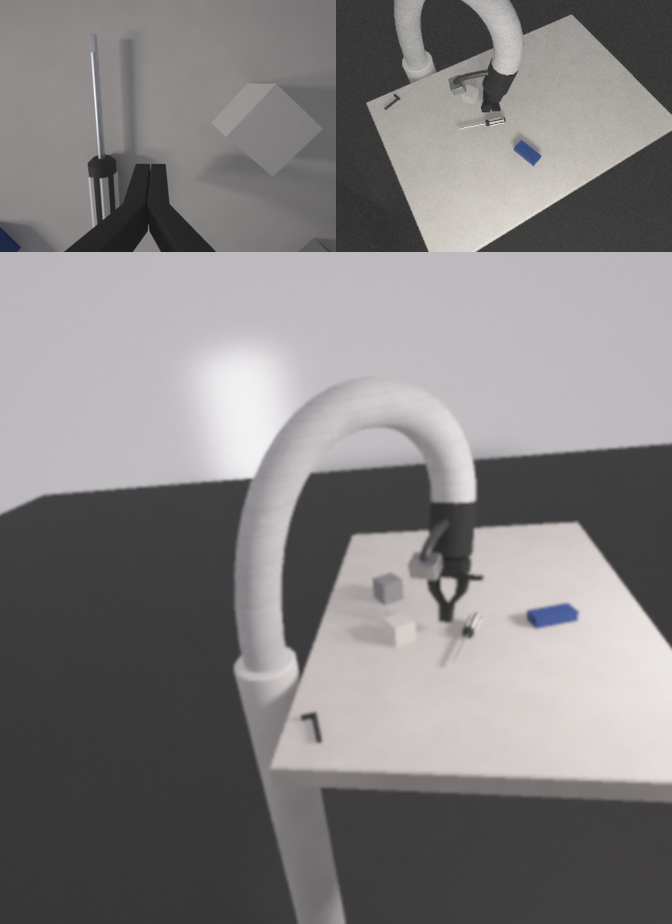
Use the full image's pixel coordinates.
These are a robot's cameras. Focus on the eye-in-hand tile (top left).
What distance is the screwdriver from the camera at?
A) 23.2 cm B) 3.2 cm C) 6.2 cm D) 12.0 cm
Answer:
D
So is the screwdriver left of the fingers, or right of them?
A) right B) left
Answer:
B
